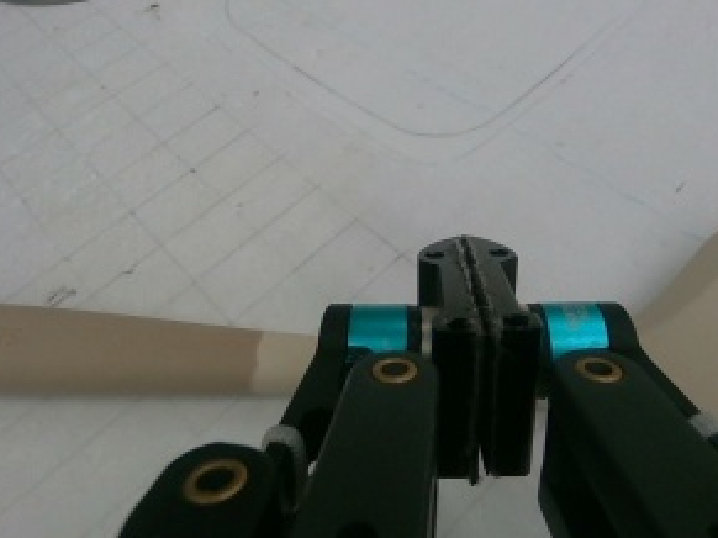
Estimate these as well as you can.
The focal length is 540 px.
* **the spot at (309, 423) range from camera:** 7.2 centimetres
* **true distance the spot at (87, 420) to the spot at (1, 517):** 2.7 centimetres
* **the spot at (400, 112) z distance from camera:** 18.5 centimetres
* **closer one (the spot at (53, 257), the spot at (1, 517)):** the spot at (1, 517)
